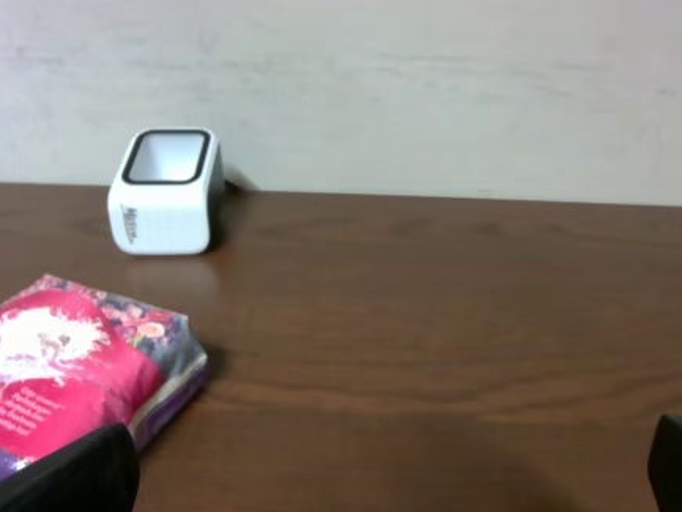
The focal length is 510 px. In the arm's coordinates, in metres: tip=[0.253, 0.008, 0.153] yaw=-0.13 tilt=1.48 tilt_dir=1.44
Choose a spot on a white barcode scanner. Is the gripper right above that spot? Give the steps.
White barcode scanner: at (166, 189)
Where the gripper would land: below the image
Error right in the image ~ -0.196 m
Error up in the image ~ 0.364 m
Image right, in the arm's axes = (cos(yaw), sin(yaw)) = (cos(-0.13), sin(-0.13)) = (0.992, -0.130)
Image up, in the arm's axes = (-sin(yaw), cos(yaw)) = (0.130, 0.992)
Move = error right * image right + error up * image up = -0.196 * (0.992, -0.130) + 0.364 * (0.130, 0.992) = (-0.147, 0.387) m
Goal = tip + move = (0.253, 0.008) + (-0.147, 0.387) = (0.106, 0.395) m
Length of the move = sqrt((-0.147)**2 + 0.387**2) = 0.414 m
Lined up (within 0.02 m)? 0.414 >= 0.02, so no
